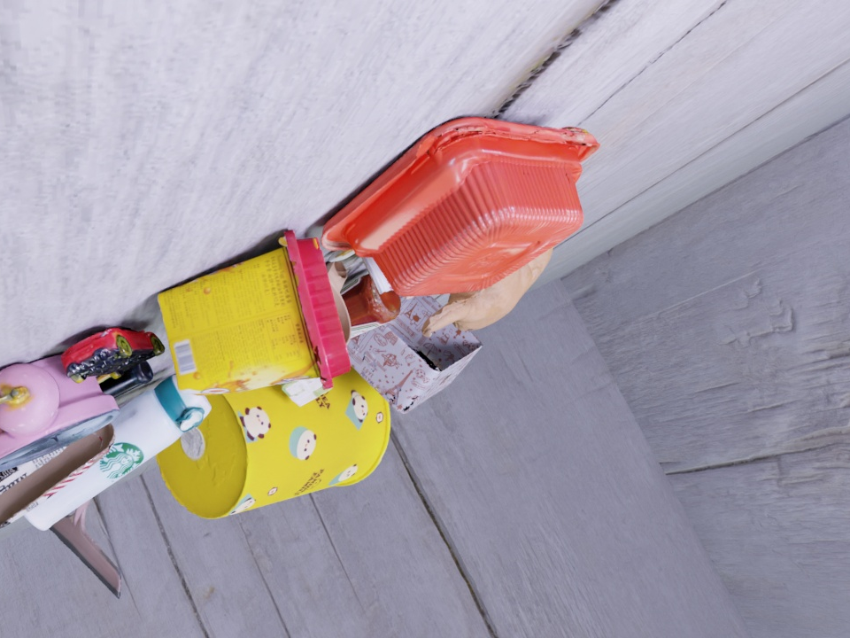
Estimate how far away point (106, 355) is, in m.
0.62
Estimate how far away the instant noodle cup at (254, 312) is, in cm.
61.3
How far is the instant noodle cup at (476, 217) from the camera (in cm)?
61.2
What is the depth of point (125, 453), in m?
0.85
